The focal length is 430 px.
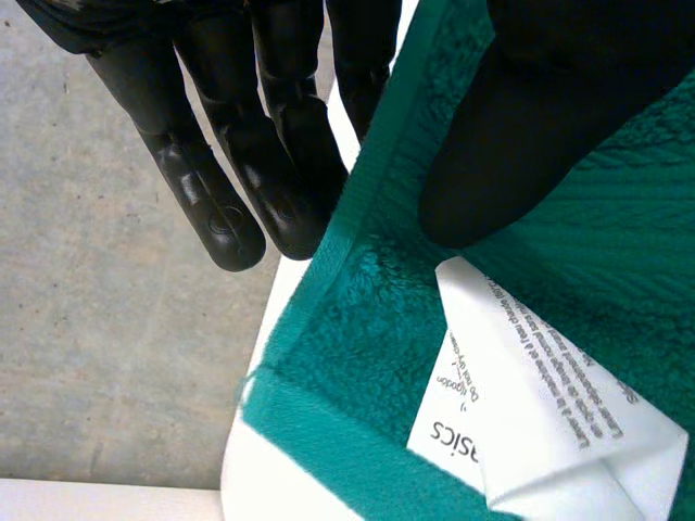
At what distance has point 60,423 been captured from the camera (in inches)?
17.59

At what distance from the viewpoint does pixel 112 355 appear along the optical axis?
18.10 inches

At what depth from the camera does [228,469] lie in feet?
1.587

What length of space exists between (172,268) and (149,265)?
0.024 meters

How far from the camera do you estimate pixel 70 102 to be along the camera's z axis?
42.2 centimetres

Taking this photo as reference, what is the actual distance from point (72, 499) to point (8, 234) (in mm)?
270

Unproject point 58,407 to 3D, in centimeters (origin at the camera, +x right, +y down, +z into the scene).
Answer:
(-30.6, 15.1, 44.5)

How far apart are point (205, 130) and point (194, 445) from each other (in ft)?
1.204

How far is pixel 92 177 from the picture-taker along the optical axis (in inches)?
17.18

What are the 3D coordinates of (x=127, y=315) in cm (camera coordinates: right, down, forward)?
(-24.0, 5.6, 46.1)

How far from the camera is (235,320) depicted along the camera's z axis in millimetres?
506

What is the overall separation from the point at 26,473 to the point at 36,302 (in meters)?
0.181

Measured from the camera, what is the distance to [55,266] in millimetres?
431

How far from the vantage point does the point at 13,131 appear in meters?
0.408

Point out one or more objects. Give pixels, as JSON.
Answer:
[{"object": "white label", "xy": [543, 403]}]
